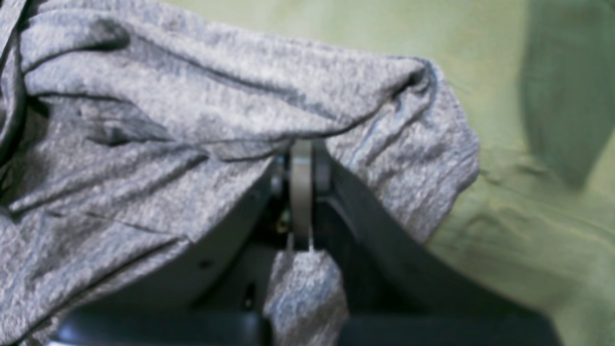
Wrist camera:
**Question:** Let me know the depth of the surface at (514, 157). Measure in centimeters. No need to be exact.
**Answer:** 20 cm

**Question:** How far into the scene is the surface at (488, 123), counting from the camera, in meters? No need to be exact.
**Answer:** 0.20 m

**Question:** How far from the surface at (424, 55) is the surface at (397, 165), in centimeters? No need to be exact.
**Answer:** 9 cm

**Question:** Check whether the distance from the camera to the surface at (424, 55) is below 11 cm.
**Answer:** no

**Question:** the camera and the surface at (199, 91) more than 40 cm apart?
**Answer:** no

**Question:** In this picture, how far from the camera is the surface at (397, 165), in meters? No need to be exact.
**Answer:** 0.17 m

